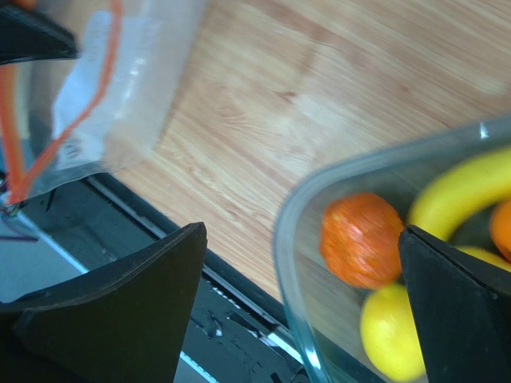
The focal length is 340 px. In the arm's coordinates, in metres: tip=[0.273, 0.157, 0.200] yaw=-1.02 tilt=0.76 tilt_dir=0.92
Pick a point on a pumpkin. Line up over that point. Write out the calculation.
Pumpkin: pixel (361, 240)
Going straight down, the gripper lands at: (368, 174)
Error right in the image ≈ 0.007 m, ignoring height (the point only appears left of the landing spot because of the viewpoint)
Error up in the image ≈ -0.043 m
Image right, in the arm's axes = (cos(yaw), sin(yaw)) = (cos(-1.02), sin(-1.02)) = (0.523, -0.852)
Image up, in the arm's axes = (-sin(yaw), cos(yaw)) = (0.852, 0.523)
Move = error right · image right + error up · image up = 0.007 · (0.523, -0.852) + (-0.043) · (0.852, 0.523) = (-0.033, -0.028) m
New position = tip + move = (0.273, 0.157) + (-0.033, -0.028) = (0.240, 0.129) m
Length of the move = √((-0.033)² + (-0.028)²) = 0.043 m
Lined up before the move (within 0.02 m)? 0.043 ≥ 0.02, so no
